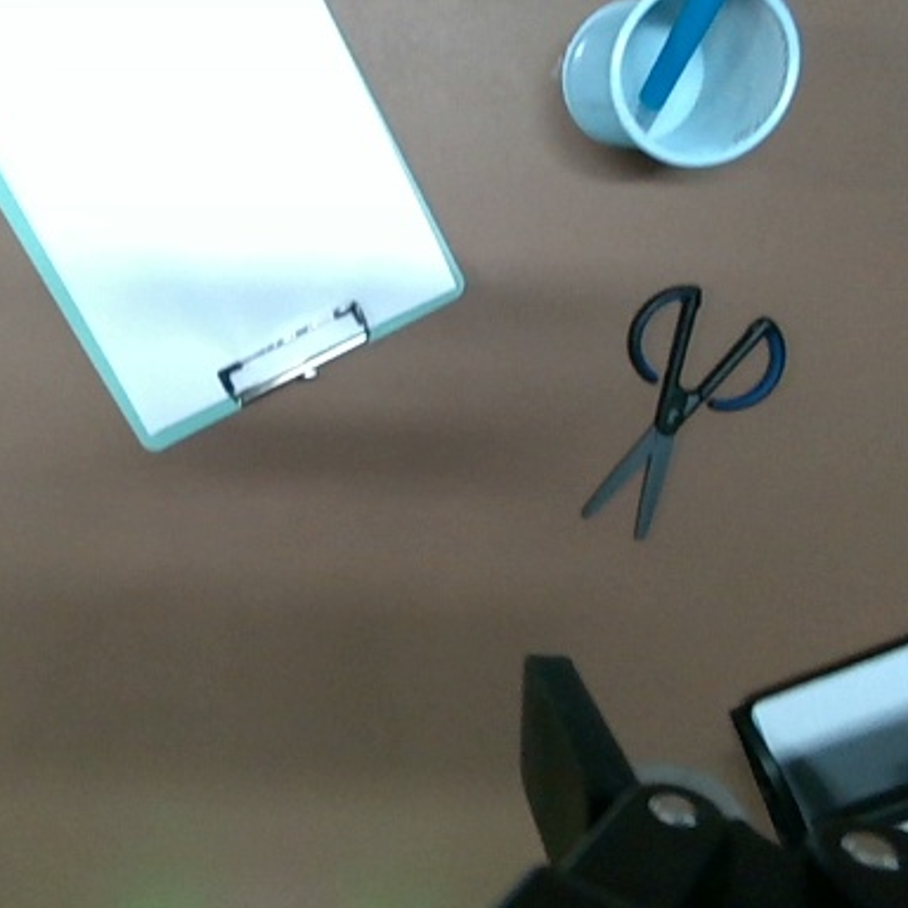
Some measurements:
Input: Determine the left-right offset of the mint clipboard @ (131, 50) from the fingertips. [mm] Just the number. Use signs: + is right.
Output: -94
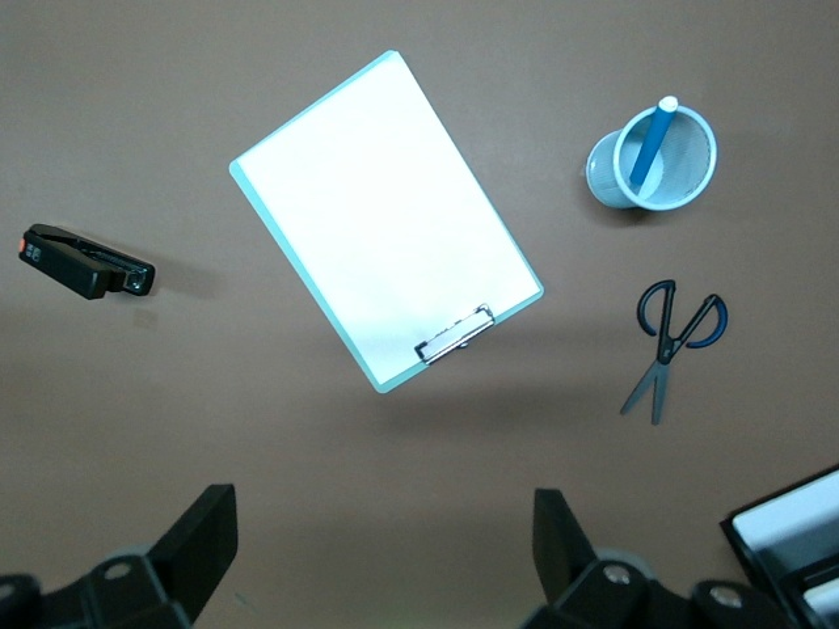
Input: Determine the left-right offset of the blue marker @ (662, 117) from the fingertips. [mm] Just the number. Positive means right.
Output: 216
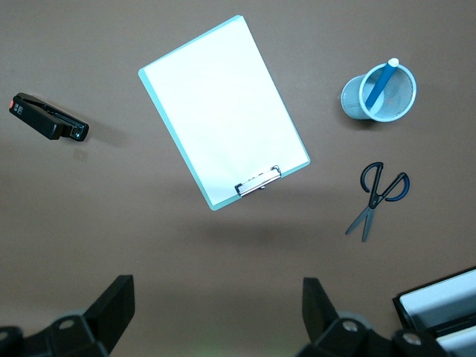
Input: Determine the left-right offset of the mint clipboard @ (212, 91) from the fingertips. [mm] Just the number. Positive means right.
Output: -38
